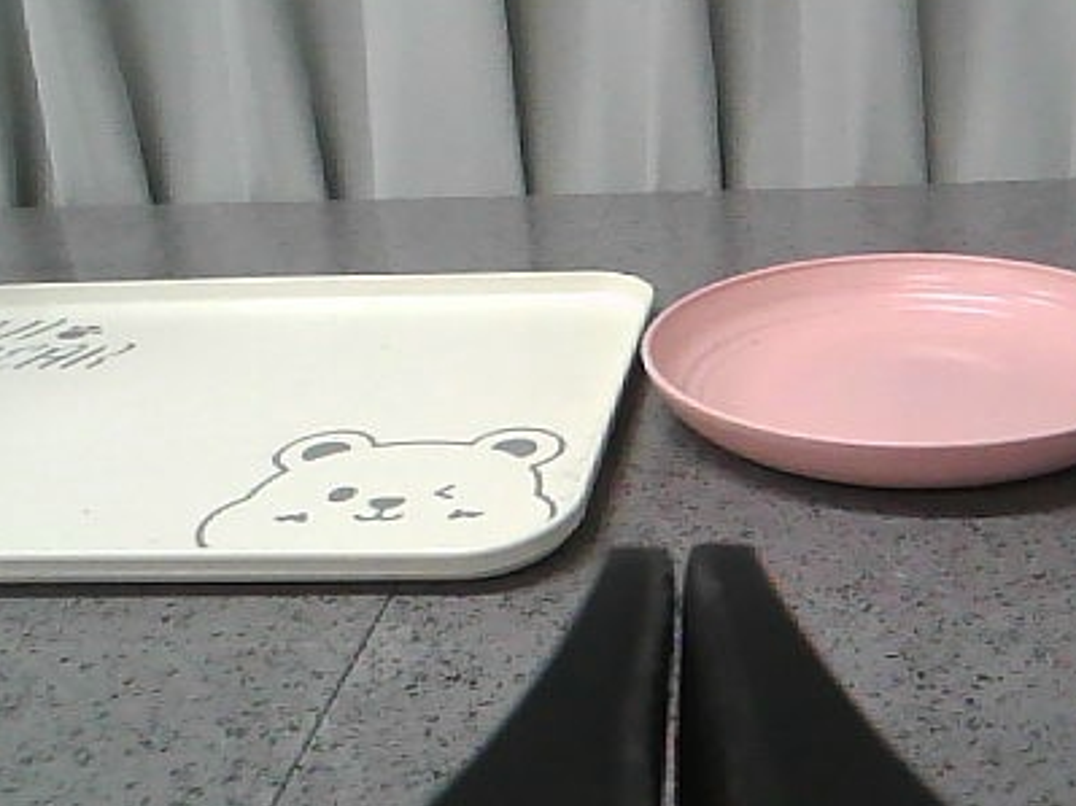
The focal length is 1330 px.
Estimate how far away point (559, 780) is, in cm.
7.9
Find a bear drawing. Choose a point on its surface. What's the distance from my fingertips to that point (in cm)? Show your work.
Where the fingertips would meet: at (683, 642), depth ≈ 12.0 cm
Bear drawing: at (343, 489), depth ≈ 45.6 cm
Forward = object depth - fingertip depth = 45.6 - 12.0 = 33.6 cm
Right of the fingertips ≈ -11.5 cm
Down from the fingertips ≈ 3.1 cm
Distance = sqrt(forward^2 + right^2 + down^2) = sqrt(33.6^2 + (-11.5)^2 + 3.1^2) = 35.6 cm
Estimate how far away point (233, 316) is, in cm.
63.5
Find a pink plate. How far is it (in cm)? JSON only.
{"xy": [858, 367], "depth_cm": 52.8}
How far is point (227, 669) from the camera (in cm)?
36.4
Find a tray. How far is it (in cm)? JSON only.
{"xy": [246, 427], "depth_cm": 51.0}
